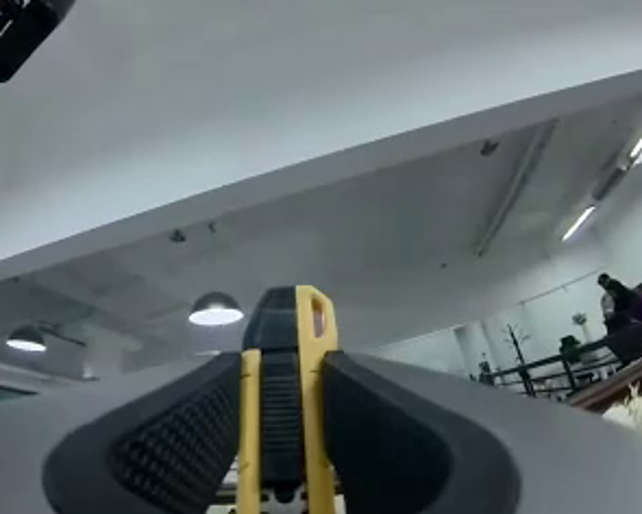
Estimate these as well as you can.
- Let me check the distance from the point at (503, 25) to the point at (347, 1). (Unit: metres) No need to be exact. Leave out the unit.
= 1.1
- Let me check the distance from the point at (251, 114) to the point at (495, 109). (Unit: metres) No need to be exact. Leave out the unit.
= 1.2
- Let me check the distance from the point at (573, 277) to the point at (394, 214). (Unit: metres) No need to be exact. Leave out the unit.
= 4.4
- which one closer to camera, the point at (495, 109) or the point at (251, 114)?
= point at (495, 109)
